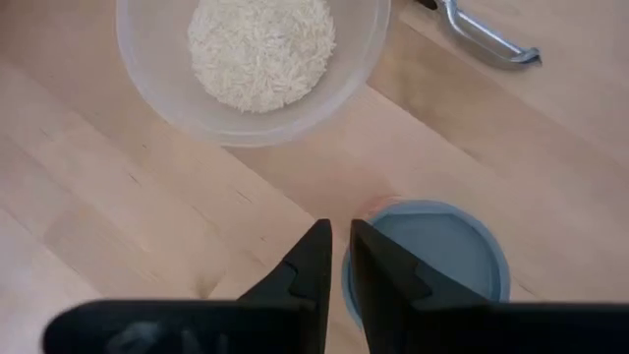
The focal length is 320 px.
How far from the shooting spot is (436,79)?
0.680 feet

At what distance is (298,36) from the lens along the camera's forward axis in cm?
20.6

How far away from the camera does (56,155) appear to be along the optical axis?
24.1cm

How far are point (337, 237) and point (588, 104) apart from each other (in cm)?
20.8

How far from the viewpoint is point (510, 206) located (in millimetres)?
200

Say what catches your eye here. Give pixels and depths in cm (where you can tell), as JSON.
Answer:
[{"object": "blue-grey lid", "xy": [431, 258]}, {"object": "thin silver utensil", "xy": [487, 36], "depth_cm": 20.1}]

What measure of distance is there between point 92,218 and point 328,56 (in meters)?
0.209

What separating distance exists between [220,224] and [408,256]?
0.175 metres

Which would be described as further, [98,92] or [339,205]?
[98,92]

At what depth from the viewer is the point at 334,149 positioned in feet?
0.704

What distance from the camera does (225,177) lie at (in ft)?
0.734

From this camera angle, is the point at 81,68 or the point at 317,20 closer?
the point at 317,20

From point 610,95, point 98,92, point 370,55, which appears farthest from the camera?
point 98,92

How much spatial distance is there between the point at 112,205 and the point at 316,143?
159mm

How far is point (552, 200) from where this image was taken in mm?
197

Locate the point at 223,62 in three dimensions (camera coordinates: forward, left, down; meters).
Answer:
(0.210, 0.061, -0.076)

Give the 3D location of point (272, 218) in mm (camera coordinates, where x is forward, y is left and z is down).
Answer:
(219, 30, 29)

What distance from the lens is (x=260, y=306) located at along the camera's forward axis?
33mm
